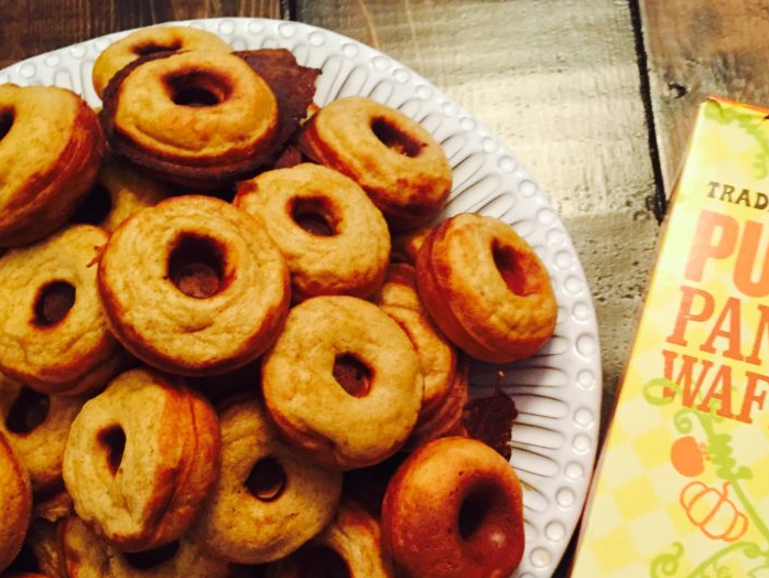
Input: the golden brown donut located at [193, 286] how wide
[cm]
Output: 5.7 centimetres
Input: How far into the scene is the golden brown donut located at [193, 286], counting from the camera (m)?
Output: 0.365 metres
